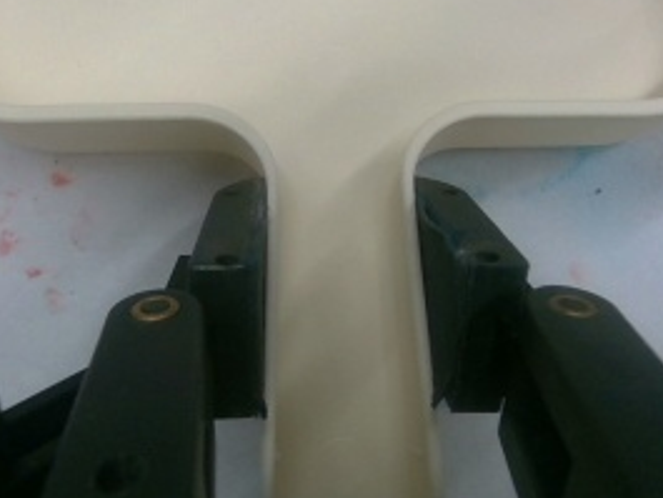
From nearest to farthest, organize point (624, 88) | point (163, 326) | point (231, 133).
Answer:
point (163, 326), point (231, 133), point (624, 88)

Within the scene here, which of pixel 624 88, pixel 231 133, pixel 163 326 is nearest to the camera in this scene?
pixel 163 326

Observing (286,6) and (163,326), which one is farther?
(286,6)

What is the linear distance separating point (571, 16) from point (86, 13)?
0.358ft

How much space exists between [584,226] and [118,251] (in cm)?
9.9

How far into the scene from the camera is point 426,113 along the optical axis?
0.379 feet

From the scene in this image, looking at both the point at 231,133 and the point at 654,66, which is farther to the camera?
the point at 654,66

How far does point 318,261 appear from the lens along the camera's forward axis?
10.7 centimetres

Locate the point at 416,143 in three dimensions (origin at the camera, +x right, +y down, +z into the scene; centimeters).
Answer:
(1.5, -1.9, 10.1)

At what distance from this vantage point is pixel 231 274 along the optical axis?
7.4cm

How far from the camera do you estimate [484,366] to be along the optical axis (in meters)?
0.079

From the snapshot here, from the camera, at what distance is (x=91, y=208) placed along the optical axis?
0.115 m

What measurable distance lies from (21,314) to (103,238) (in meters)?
0.023

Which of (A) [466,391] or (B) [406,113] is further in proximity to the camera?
(B) [406,113]

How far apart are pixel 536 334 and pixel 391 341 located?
0.036 m

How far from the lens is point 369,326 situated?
0.104m

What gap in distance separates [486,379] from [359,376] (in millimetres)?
28

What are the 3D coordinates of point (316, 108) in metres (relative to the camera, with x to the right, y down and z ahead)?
(-0.003, -0.029, 0.115)

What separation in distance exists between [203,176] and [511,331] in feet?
0.227

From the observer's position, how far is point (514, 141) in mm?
113

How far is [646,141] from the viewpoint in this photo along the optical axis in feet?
0.400

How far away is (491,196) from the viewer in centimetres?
11.7

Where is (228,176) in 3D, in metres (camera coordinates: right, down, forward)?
(-0.021, -0.015, 0.109)
